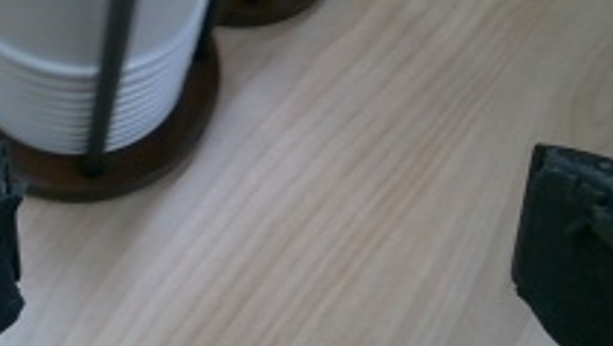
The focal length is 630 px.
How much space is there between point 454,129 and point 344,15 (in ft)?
0.227

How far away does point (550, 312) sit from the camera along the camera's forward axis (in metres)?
0.096

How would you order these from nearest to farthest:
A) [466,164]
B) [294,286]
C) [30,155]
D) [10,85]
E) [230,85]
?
1. [10,85]
2. [30,155]
3. [294,286]
4. [230,85]
5. [466,164]

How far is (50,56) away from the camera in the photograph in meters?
0.159

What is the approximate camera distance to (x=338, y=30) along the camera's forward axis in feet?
0.929

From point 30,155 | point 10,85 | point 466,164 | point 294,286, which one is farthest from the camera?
point 466,164

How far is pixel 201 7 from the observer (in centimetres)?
18.9

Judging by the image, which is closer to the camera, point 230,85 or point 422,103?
point 230,85

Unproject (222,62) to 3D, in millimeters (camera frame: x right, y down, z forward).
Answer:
(-35, -45, 256)

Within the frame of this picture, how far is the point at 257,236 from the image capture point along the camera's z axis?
22.7cm

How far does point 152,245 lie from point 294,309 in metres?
0.054

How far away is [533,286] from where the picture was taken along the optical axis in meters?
0.099

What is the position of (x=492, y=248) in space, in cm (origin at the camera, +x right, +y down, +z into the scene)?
(7.0, 2.9, 25.8)

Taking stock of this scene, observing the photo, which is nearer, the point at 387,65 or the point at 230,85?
the point at 230,85

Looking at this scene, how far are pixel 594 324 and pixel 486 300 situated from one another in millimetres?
163

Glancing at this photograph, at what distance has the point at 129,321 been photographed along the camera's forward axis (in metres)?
0.199

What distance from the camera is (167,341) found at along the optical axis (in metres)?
0.200

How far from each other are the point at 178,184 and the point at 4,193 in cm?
14.1

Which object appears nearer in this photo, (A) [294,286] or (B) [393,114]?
(A) [294,286]

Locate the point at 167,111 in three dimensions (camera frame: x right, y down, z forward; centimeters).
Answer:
(-4.9, -2.2, 21.8)

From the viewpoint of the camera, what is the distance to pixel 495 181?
0.273 m

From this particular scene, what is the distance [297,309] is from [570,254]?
0.459 feet

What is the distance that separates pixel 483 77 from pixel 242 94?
0.114 m
